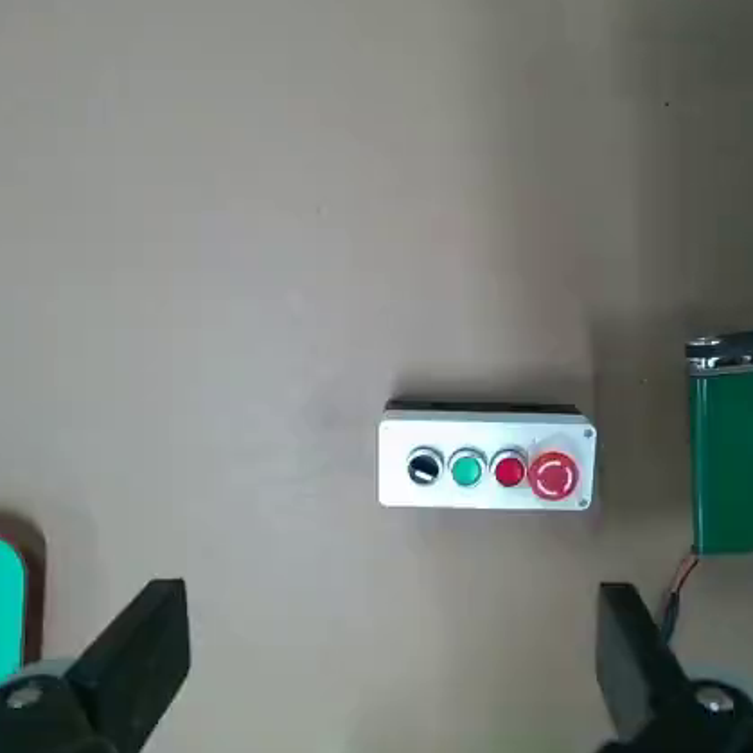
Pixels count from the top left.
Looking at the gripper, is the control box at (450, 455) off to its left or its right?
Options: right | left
right
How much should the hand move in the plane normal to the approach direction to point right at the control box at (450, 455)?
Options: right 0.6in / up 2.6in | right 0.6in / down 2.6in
right 0.6in / down 2.6in
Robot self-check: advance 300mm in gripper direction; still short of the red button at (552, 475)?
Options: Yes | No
Yes
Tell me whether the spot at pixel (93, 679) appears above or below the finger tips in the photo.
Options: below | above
below
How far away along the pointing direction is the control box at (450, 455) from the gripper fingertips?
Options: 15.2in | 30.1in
15.2in
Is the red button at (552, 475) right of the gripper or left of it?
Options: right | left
right
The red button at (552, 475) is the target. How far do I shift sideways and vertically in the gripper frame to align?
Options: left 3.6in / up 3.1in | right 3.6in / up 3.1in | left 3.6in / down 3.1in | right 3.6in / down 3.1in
right 3.6in / down 3.1in
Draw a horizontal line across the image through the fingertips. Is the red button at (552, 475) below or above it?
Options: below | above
above
